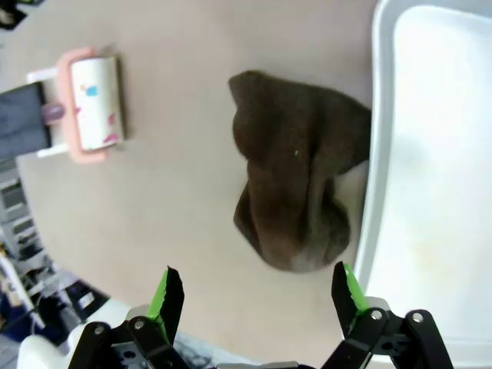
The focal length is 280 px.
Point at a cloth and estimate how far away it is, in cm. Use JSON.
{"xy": [300, 193], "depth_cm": 21.6}
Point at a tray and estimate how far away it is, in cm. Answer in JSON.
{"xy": [430, 154], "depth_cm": 18.9}
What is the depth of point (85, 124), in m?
0.27
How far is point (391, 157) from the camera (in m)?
0.20
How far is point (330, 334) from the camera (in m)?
0.30
